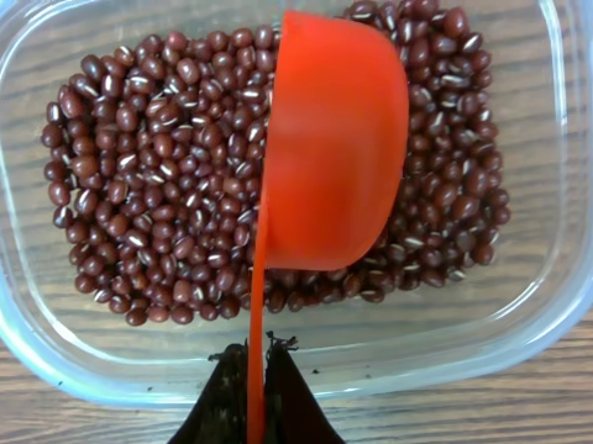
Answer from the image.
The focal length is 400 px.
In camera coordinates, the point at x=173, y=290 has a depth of 5.0 in.
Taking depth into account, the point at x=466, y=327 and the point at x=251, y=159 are 4.7 in apart.
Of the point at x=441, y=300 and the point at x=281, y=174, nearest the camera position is the point at x=281, y=174.
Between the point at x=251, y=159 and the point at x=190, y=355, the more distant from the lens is the point at x=190, y=355.
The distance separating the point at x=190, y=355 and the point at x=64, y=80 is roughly 5.1 in.
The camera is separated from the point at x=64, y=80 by 6.2 in.
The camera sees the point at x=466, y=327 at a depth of 6.9 in.
